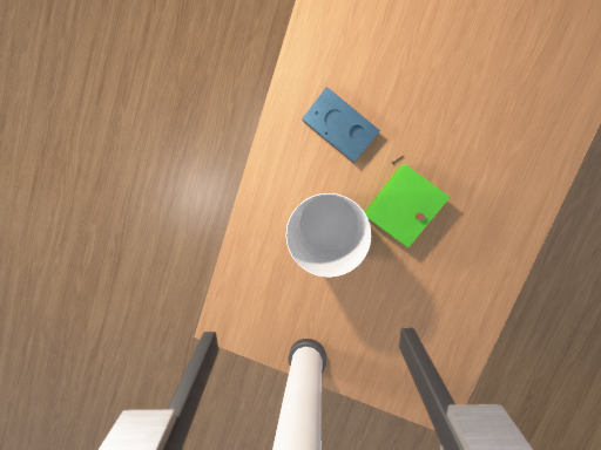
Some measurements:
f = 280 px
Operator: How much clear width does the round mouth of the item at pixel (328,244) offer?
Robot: 14 cm
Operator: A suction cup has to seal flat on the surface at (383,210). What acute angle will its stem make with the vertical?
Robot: 0 degrees
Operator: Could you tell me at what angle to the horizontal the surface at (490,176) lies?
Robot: 0 degrees
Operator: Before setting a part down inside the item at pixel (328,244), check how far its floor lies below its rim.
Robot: 17 cm
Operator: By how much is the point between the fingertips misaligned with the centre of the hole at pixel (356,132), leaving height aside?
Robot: 20 cm
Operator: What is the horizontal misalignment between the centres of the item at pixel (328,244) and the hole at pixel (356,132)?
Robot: 20 cm
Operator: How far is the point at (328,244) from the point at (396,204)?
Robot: 17 cm
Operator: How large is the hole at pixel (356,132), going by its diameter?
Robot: 3 cm
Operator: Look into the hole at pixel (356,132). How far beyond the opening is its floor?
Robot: 1 cm
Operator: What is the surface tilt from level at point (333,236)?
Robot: 0 degrees
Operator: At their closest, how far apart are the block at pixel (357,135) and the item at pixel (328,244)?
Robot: 8 cm
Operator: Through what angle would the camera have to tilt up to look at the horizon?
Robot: 81 degrees
